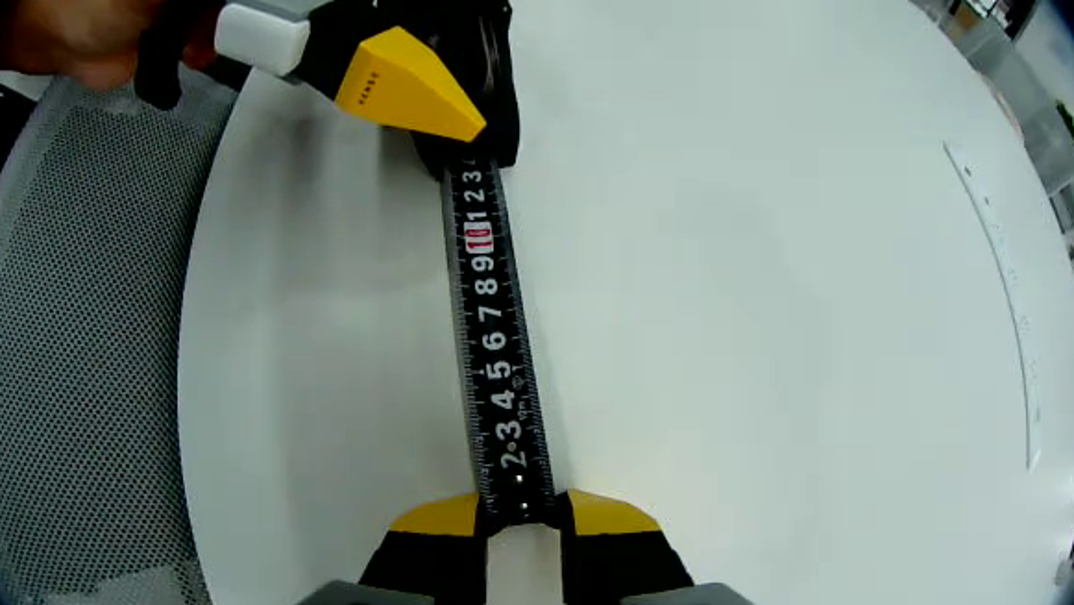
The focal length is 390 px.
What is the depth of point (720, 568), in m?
0.11
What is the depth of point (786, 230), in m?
0.15
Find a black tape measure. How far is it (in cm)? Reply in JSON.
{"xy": [505, 420], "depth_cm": 11.7}
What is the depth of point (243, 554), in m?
0.12
